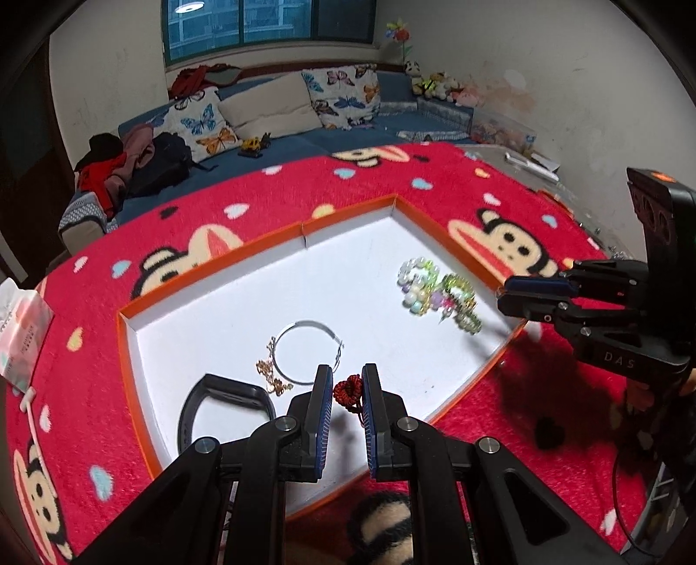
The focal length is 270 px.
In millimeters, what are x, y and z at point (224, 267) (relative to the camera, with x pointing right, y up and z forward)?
(-105, 30, 210)

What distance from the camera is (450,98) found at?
157.5 centimetres

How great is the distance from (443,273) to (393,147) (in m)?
0.329

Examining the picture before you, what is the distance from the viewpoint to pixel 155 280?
0.736 ft

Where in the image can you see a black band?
(222, 413)

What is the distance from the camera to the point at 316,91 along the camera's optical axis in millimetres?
1331

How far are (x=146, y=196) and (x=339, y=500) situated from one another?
4.467 ft

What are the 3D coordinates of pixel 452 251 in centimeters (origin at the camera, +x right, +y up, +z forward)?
(10.3, 5.0, 24.6)

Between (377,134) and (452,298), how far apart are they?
1.561 meters

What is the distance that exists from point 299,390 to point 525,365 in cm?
19.4

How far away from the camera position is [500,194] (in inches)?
14.42

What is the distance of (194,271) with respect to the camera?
194mm

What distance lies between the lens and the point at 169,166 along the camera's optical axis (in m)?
0.907

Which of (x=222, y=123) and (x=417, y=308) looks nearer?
(x=417, y=308)

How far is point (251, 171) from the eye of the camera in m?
1.039

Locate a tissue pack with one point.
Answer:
[22, 335]

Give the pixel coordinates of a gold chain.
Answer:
(268, 373)

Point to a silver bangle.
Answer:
(305,352)

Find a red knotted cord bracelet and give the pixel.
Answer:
(348, 388)

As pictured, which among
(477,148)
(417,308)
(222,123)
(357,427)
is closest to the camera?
(357,427)

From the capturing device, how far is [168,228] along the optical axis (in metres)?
0.275

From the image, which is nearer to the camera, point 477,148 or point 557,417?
point 557,417
